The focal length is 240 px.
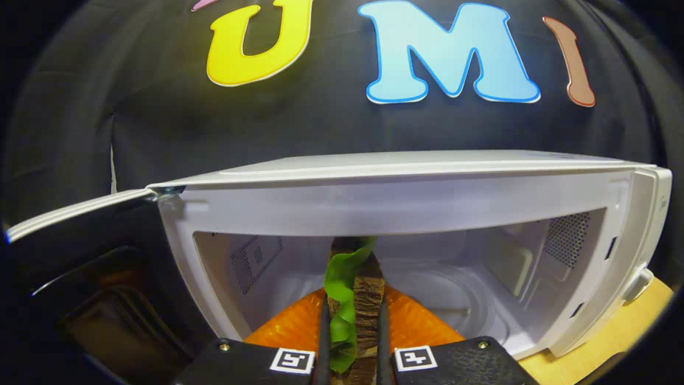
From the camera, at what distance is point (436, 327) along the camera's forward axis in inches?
3.30

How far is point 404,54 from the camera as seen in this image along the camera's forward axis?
1.201 feet

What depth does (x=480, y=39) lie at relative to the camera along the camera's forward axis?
321mm

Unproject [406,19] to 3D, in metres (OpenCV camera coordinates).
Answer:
(0.122, -0.397, 0.349)

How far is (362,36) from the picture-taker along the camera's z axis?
37.6 cm

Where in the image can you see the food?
[354, 300]

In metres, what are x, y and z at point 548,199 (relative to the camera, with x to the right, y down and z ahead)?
(0.100, 0.004, 0.086)

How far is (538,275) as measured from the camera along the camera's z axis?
158 millimetres

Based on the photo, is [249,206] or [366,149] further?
[366,149]

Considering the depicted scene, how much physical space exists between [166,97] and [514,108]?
2.656 feet

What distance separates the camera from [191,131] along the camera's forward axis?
47.6 cm

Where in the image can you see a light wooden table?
(613, 344)

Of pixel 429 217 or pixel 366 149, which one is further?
pixel 366 149

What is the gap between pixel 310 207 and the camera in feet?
0.335

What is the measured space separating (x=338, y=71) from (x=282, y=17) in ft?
0.759

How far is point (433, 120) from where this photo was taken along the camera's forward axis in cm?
38.3

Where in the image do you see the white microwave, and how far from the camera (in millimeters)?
(407, 198), 95 millimeters

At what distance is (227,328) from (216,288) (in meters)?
0.044

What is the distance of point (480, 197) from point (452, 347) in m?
0.071

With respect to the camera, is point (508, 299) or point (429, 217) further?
point (508, 299)
